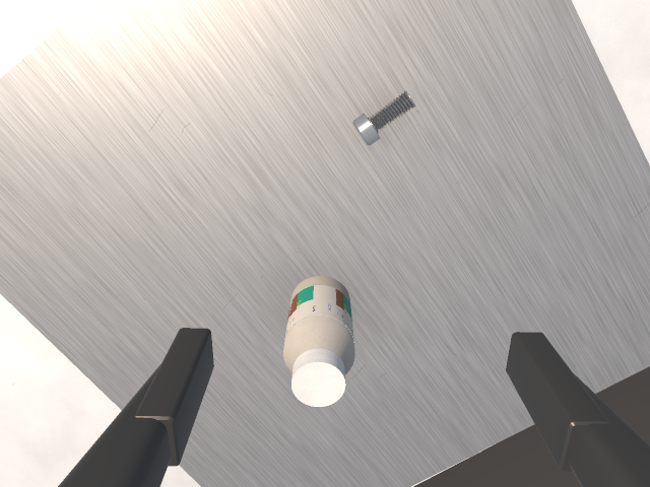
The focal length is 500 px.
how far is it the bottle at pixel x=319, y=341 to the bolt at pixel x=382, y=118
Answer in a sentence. In the real scene, the bottle at pixel x=319, y=341 and the bolt at pixel x=382, y=118 are separated by 13.9 centimeters, point to point.
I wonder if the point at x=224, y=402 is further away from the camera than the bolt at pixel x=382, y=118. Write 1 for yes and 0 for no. 1
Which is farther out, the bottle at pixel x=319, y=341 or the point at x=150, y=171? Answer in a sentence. Between the bottle at pixel x=319, y=341 and the point at x=150, y=171, the object deeper in the scene is the point at x=150, y=171.
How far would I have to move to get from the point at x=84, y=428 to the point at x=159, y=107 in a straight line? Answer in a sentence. A straight line from the point at x=84, y=428 to the point at x=159, y=107 would be 27.3 centimeters long.
